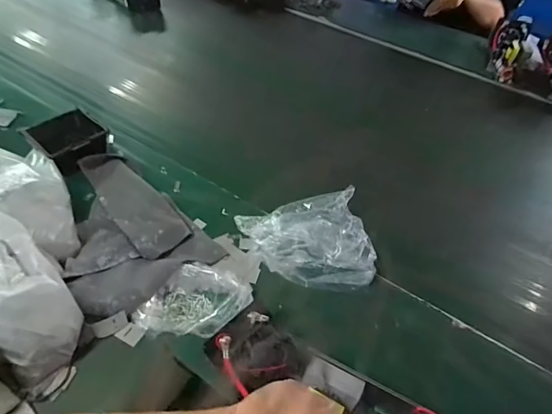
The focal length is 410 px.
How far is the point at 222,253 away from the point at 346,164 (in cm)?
87.3

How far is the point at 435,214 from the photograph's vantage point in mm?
1337

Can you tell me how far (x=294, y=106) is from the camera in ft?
4.936

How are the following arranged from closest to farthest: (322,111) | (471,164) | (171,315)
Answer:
1. (171,315)
2. (471,164)
3. (322,111)

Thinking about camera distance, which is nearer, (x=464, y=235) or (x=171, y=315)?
(x=171, y=315)

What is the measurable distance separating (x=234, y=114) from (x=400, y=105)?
0.599 metres

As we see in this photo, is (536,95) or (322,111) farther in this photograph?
(322,111)

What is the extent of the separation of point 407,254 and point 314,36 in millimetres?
840

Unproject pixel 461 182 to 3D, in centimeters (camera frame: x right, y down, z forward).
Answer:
(59.0, -7.8, 130.3)

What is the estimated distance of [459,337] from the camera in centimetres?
60.8

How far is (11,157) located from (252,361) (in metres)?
0.521

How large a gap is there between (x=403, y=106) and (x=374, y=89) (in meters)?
0.123

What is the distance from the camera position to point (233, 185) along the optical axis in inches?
60.79

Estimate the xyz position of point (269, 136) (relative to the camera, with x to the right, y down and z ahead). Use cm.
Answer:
(-2.5, -26.3, 153.0)

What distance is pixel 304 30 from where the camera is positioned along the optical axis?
145.9cm

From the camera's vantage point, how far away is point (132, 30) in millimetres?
1371

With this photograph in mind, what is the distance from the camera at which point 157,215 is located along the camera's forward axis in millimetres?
692

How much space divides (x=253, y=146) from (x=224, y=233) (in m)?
0.874

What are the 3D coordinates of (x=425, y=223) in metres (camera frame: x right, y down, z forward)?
(0.497, 0.053, 1.362)

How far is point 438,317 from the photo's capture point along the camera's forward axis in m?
0.623

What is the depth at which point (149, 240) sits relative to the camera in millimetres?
659

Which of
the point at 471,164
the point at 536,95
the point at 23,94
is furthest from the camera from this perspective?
the point at 471,164
